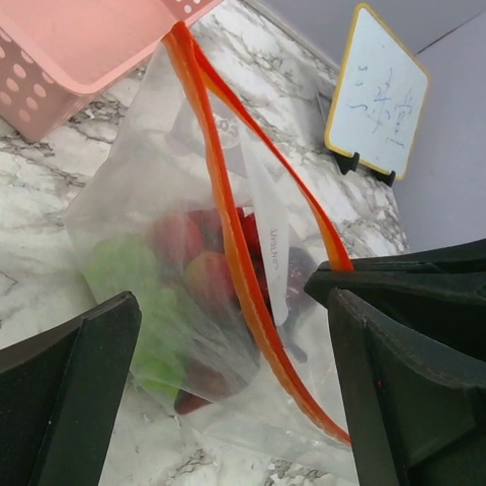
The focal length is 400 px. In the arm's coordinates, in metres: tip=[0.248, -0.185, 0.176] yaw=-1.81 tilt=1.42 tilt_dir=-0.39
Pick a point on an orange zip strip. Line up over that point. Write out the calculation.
Orange zip strip: at (179, 43)
Going straight down, the gripper lands at: (55, 362)
Error right in the image ~ -0.052 m (measured parallel to the ground, though from here the point appears right of the landing spot)
Error up in the image ~ 0.068 m
Image right, in the arm's axes = (cos(yaw), sin(yaw)) = (cos(-1.81), sin(-1.81)) = (-0.237, -0.972)
Image up, in the arm's axes = (-sin(yaw), cos(yaw)) = (0.972, -0.237)
Move = error right * image right + error up * image up = -0.052 * (-0.237, -0.972) + 0.068 * (0.972, -0.237) = (0.078, 0.034) m
Target = tip + move = (0.248, -0.185) + (0.078, 0.034) = (0.326, -0.151) m
Distance to move = sqrt(0.078**2 + 0.034**2) = 0.085 m
Lined up before moving (within 0.02 m)? 0.085 >= 0.02, so no
